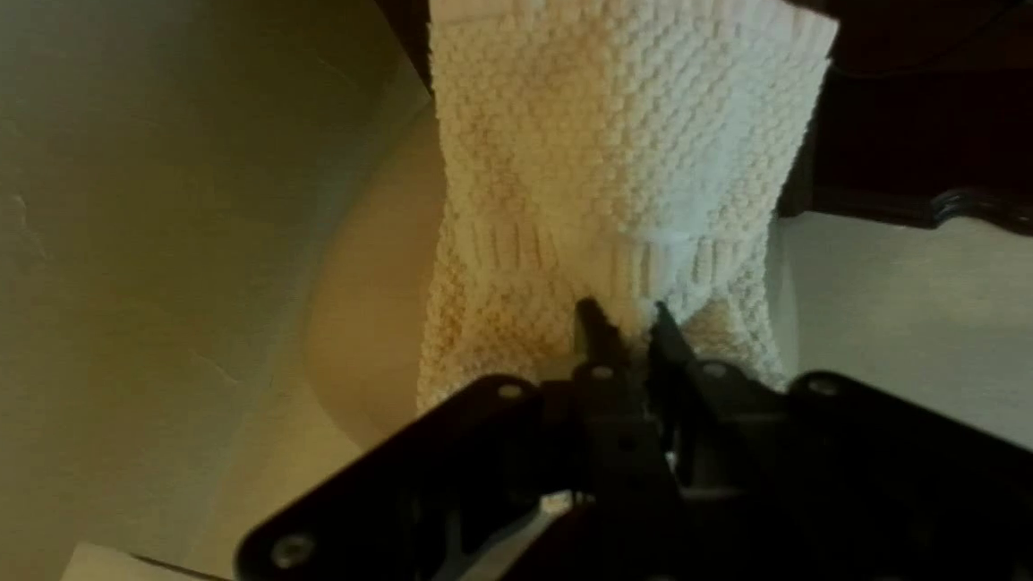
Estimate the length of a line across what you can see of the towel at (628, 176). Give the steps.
Physical span ~ 8.4 cm
Edge pixels: (443, 171), (784, 182)
Apparent span = sqrt((784 - 443)**2 + (182 - 171)**2) = 341 px
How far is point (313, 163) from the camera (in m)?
0.594
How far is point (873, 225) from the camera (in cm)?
46.2
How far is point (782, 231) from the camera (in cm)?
47.8
